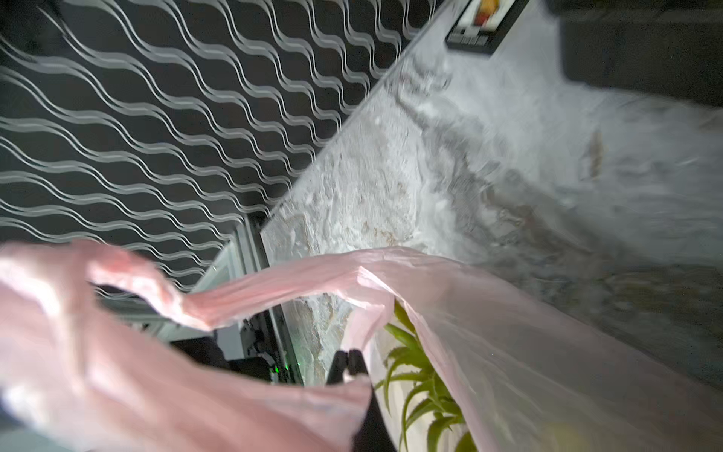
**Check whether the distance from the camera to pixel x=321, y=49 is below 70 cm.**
yep

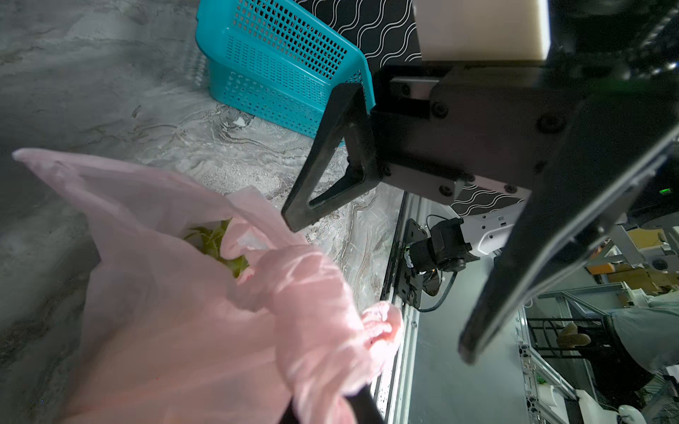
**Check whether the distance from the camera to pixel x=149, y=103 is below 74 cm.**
yep

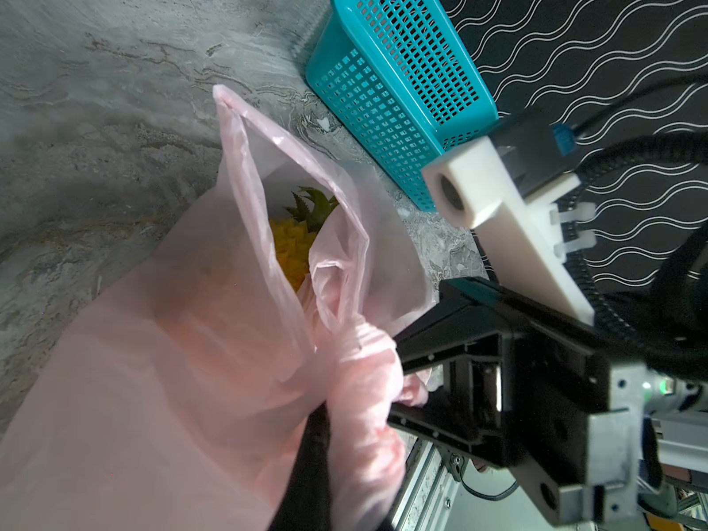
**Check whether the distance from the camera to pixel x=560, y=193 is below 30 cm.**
yep

